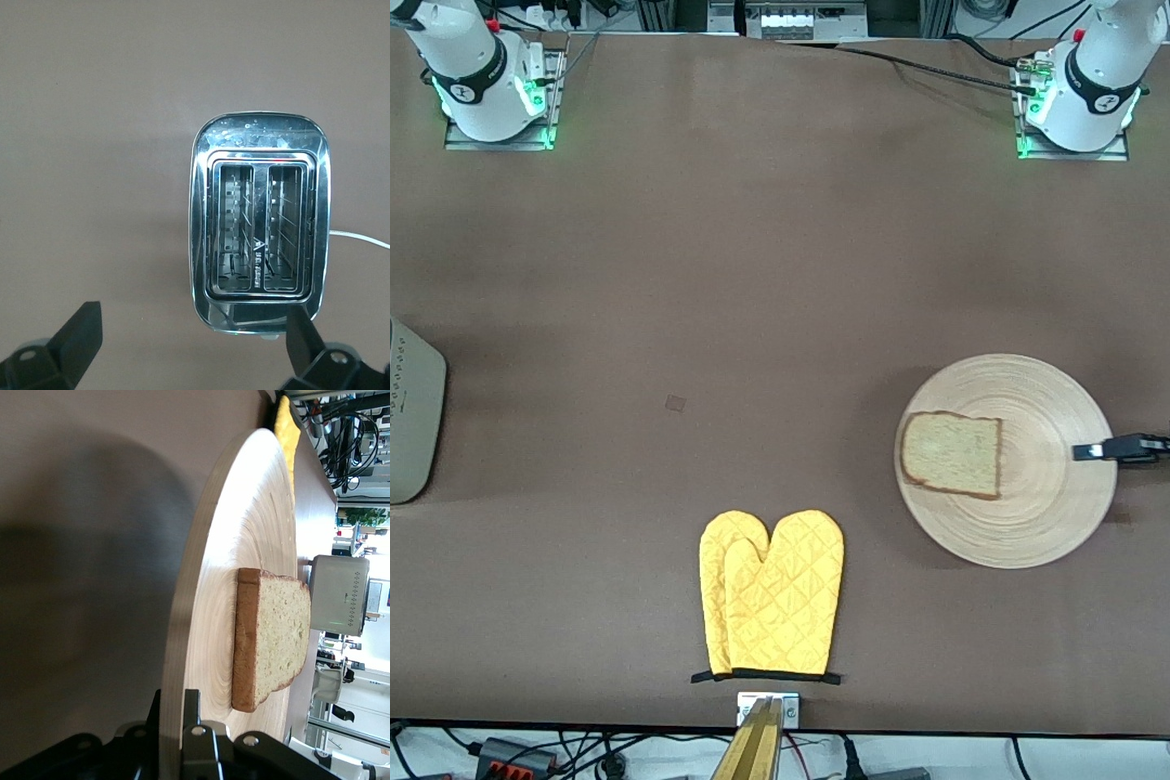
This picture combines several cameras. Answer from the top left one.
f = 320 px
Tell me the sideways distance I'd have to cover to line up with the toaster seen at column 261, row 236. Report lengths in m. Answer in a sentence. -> It's 0.061 m to the right.
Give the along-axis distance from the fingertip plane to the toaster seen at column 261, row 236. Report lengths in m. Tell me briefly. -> Approximately 0.186 m.
